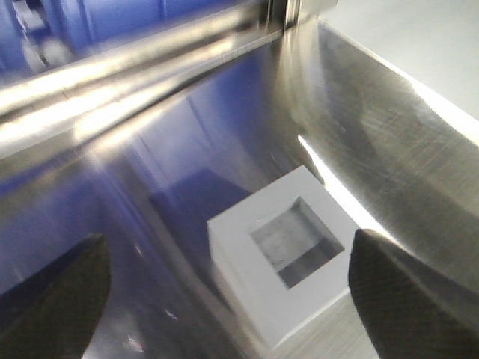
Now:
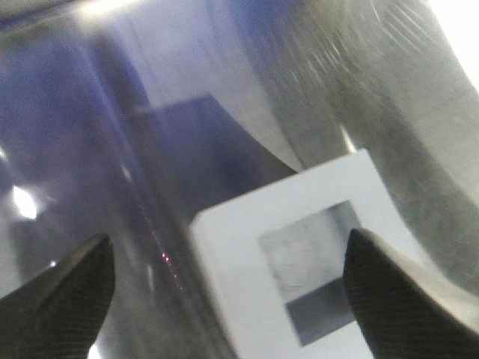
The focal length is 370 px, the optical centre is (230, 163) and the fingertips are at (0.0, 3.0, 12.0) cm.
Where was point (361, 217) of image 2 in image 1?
[312, 206]
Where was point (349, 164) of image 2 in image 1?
[295, 175]
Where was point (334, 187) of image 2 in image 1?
[290, 192]
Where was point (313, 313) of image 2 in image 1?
[297, 274]
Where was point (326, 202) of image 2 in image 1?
[287, 202]
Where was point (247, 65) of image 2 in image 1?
[228, 143]
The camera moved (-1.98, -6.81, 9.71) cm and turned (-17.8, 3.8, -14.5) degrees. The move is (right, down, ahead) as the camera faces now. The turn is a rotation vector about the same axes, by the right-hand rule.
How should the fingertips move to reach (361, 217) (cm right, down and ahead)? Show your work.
Same point in image 1: (312, 206)
Lens distortion: small
With the camera's turn undone = (312, 206) rotated by (17.8, -3.8, 14.5) degrees = (288, 107)
Parallax in y = 107 - 217 = -110 px
Pixels from centre = 107 - 163 = -56 px
Depth = (focal length * move down - pixels from centre * move ahead) / parallax = (370 * (-6.81) - (-56) * 9.71) / (-110) = (-2519.7 - (-543.76)) / (-110) = -1975.94 / (-110) = 18.0 cm
Right of the camera = (x - centre x) * depth / focal length = (361 - 230) * 18.0 / 370 = 6.4 cm
Down from the camera = (y - centre y) * depth / focal length = (217 - 163) * 18.0 / 370 = 2.6 cm
From the fingertips = (right, down, depth) - fingertips = (6.4, 2.6, 18.0) - (0.0, 3.0, 12.0) = (6.4, -0.4, 6.0) cm
Would closing now pinch that exact spot? no
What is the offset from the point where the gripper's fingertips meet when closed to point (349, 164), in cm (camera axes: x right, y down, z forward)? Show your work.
Same point in image 1: (295, 175)
Lens distortion: small
With the camera's turn undone = (295, 175) rotated by (17.8, -3.8, 14.5) degrees = (281, 73)
Parallax in y = 73 - 164 = -91 px
Pixels from centre = 73 - 163 = -90 px
Depth = (focal length * move down - pixels from centre * move ahead) / parallax = (370 * (-6.81) - (-90) * 9.71) / (-91) = (-2519.7 - (-873.9)) / (-91) = -1645.8 / (-91) = 18.1 cm
Right of the camera = (x - centre x) * depth / focal length = (349 - 230) * 18.1 / 370 = 5.8 cm
Down from the camera = (y - centre y) * depth / focal length = (164 - 163) * 18.1 / 370 = 0.0 cm
From the fingertips = (right, down, depth) - fingertips = (5.8, 0.0, 18.1) - (0.0, 3.0, 12.0) = (5.8, -3.0, 6.1) cm
Would closing now pinch that exact spot? no
